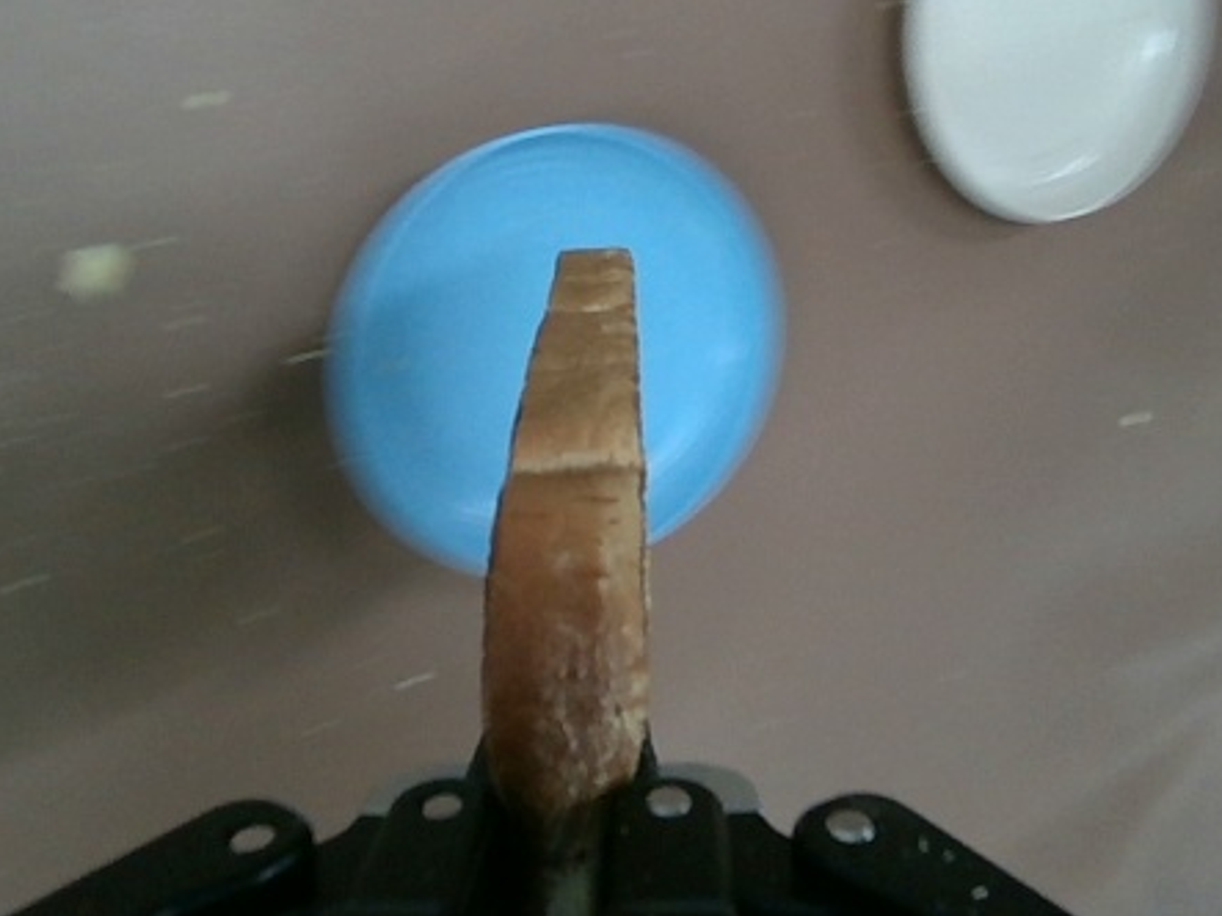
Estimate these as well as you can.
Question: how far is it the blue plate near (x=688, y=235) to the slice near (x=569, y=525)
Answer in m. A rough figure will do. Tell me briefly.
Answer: Roughly 0.37m in a straight line.

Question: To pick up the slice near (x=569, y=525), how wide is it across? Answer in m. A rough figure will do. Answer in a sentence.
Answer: It measures about 0.02m.

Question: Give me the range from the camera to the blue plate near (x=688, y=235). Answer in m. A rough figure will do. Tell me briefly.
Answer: Roughly 0.49m from the viewpoint.

